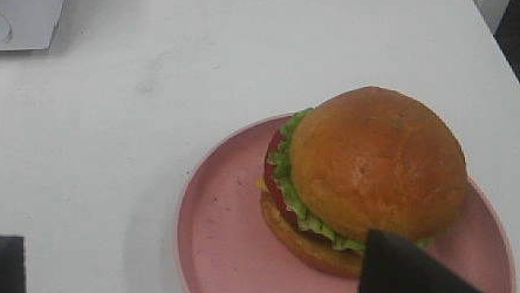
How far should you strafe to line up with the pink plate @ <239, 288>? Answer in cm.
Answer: right by 3.5 cm
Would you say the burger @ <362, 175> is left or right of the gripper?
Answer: right
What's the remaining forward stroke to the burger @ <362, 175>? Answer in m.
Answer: 0.189 m
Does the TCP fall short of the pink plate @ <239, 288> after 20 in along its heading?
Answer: no
